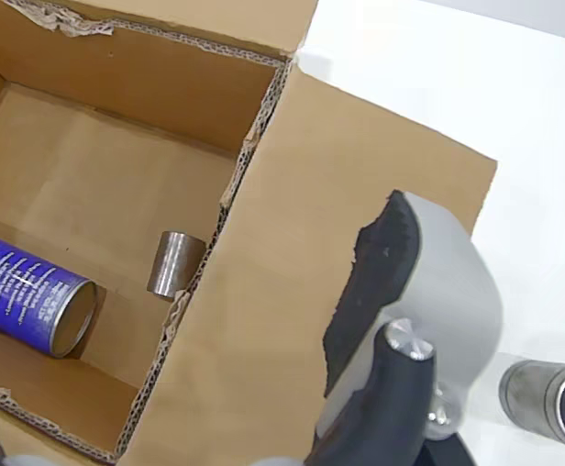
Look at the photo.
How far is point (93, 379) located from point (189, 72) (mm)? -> 235 mm
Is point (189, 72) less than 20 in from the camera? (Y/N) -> Y
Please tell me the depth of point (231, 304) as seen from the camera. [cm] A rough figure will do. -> 22 cm
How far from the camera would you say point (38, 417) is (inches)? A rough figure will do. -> 8 in
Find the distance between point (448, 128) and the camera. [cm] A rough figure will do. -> 41 cm
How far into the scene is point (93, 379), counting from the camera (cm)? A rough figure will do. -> 31 cm
